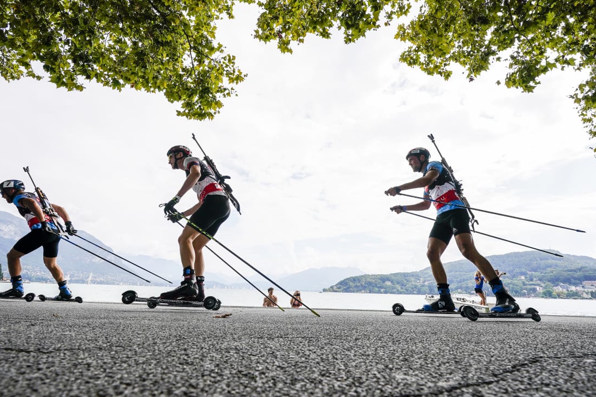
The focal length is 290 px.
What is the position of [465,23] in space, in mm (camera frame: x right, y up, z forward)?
(2721, 2858, 4574)

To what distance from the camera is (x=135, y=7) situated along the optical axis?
435 cm

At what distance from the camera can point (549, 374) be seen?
3.98ft

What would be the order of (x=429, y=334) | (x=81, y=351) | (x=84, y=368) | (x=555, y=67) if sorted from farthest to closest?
1. (x=555, y=67)
2. (x=429, y=334)
3. (x=81, y=351)
4. (x=84, y=368)

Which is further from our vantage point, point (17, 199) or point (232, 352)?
point (17, 199)

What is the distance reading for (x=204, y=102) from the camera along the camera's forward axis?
18.5 ft

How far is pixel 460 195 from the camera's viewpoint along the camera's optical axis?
5189 mm

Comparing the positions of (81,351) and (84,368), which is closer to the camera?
(84,368)

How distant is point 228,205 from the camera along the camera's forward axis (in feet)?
17.1

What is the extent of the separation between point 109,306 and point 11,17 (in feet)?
14.8

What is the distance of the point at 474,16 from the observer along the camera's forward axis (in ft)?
14.5

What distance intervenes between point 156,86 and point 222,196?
7.95 ft

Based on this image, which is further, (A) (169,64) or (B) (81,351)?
(A) (169,64)

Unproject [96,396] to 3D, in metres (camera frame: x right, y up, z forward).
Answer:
(-0.58, -0.57, 0.84)

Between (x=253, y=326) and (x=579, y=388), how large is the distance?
214 centimetres

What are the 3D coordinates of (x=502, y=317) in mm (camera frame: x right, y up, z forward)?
(2880, -1668, 4052)

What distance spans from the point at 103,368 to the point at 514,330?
3288 mm

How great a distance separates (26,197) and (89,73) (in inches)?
111

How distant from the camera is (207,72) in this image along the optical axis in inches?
218

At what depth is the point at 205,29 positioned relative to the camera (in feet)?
17.1

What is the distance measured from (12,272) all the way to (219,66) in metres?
5.70

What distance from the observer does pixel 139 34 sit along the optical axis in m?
4.67

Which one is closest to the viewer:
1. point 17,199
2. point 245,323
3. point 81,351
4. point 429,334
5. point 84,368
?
point 84,368
